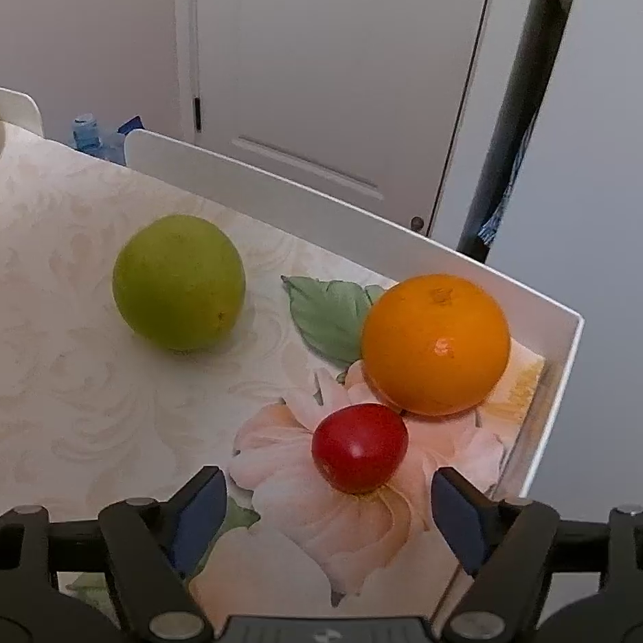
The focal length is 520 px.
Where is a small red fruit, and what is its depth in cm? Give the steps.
Pixel: (358, 446)
Opposite edges: (320, 472), (402, 420)
Size in the image = √((402 - 320)² + (472 - 420)²) = 97 px
True size ≈ 3.4 cm
Distance = focal length · true size / size in the image = 520 · 3.4 / 97 = 18.2 cm
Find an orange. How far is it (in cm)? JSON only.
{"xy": [434, 341], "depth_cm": 17.9}
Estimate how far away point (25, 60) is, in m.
0.84
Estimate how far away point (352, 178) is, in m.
1.26
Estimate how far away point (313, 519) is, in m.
0.17
